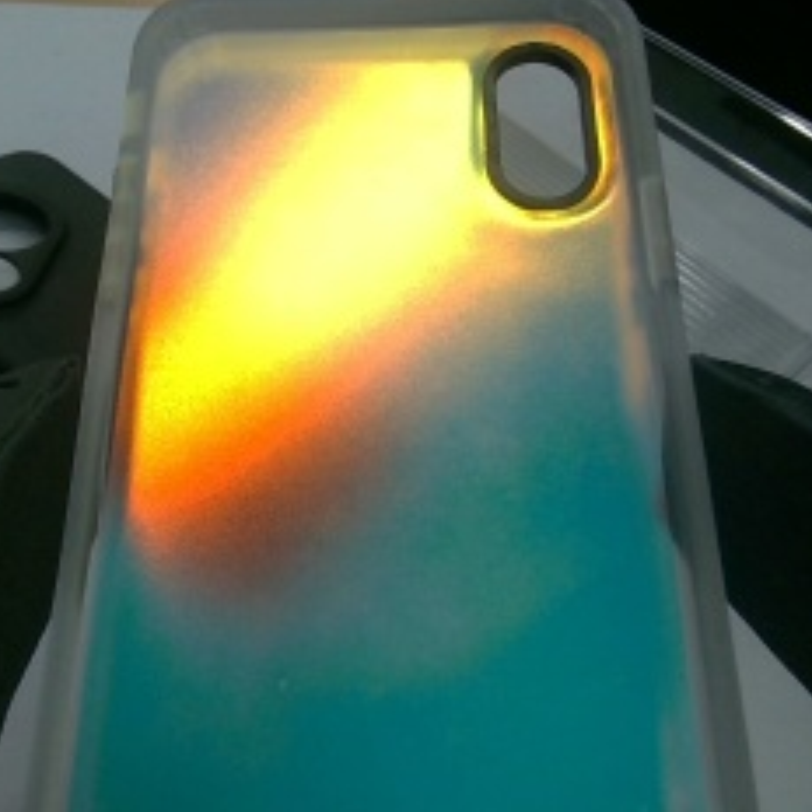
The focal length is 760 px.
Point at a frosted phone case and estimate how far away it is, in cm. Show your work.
Pixel: (383, 600)
Opposite edges: (89, 392), (680, 392)
Size in pixels = 680 - 89 = 591 px
Actual size: about 6.5 cm
Distance from the camera = focal length * actual size / size in pixels = 760 * 6.5 / 591 = 8.4 cm
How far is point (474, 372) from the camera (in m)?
0.084
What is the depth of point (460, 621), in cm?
7.7
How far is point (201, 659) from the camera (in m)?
0.078
